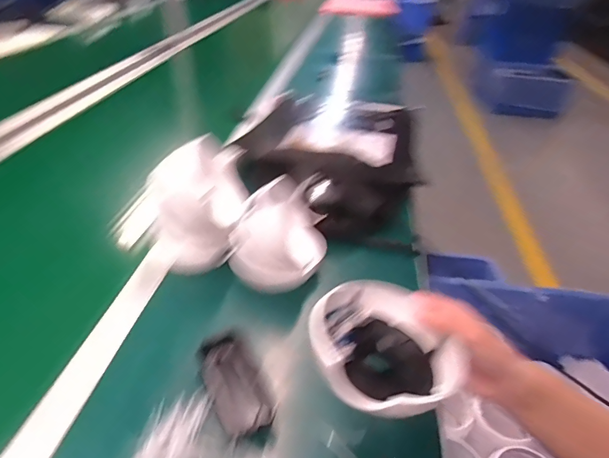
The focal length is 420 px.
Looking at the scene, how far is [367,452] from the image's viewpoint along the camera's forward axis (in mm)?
378

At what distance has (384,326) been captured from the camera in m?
0.372

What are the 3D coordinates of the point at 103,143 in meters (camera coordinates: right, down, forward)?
(-0.819, -0.347, 1.691)

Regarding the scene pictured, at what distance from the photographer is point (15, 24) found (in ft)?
5.201

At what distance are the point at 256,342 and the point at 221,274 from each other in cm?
9.9

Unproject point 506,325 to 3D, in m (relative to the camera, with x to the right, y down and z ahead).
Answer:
(0.412, 0.196, 0.848)

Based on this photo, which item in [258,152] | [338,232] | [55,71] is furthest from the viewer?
[55,71]

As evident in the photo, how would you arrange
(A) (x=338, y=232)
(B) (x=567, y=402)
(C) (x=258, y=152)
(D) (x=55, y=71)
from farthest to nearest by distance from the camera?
(D) (x=55, y=71)
(C) (x=258, y=152)
(A) (x=338, y=232)
(B) (x=567, y=402)

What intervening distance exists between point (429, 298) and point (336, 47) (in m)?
1.994

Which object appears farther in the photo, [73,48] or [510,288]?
[73,48]

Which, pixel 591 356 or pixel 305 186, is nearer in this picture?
pixel 305 186

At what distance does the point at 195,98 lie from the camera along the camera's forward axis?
5.618 feet

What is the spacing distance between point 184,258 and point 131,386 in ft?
0.537

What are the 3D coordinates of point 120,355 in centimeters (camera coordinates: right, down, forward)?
(-21.7, 14.9, 49.0)

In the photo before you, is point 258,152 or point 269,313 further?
point 258,152

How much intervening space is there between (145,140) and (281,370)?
1.510m

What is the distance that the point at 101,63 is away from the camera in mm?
1745

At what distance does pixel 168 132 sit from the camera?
180.8cm

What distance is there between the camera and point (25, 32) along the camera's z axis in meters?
1.613

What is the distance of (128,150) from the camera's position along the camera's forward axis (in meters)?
1.751

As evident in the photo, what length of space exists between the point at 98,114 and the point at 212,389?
1.538m

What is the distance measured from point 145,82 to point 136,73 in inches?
3.70

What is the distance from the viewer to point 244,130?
1022mm
